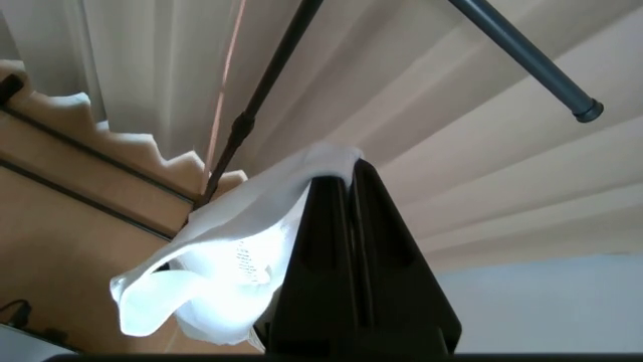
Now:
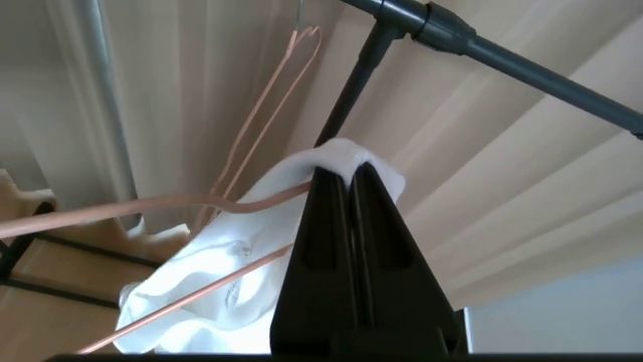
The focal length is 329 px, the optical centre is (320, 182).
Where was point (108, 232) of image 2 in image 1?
[78, 120]
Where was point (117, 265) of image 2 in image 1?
[80, 156]
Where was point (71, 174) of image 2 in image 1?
[40, 49]
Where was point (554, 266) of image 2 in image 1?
[496, 249]
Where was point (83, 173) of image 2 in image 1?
[54, 52]
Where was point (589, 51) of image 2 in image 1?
[577, 30]
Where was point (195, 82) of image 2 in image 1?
out of view
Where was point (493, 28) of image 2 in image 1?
out of view
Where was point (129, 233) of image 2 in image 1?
[97, 126]
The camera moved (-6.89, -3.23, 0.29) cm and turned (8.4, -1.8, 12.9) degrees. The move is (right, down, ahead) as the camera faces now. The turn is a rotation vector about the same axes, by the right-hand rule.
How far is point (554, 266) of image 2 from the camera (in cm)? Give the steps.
Match in image 1: (496, 249)
Lens distortion: small
With the camera's turn undone = (496, 249) rotated by (-8.4, 1.8, -12.9) degrees = (532, 257)
Disparity in x = 532 - 554 = -22 px
Pixels from centre = 532 - 320 = 212 px
Depth = (focal length * move right - pixels from centre * move ahead) / disparity = (329 * (-6.89) - 212 * 0.29) / (-22) = (-2266.81 - 61.48) / (-22) = -2328.29 / (-22) = 105.8 cm
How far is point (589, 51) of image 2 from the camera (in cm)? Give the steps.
Match in image 1: (577, 30)
Lens distortion: small
With the camera's turn undone = (577, 30) rotated by (-8.4, 1.8, -12.9) degrees = (542, 31)
Disparity in x = 542 - 589 = -47 px
Pixels from centre = 542 - 320 = 222 px
Depth = (focal length * move right - pixels from centre * move ahead) / disparity = (329 * (-6.89) - 222 * 0.29) / (-47) = (-2266.81 - 64.38) / (-47) = -2331.19 / (-47) = 49.6 cm
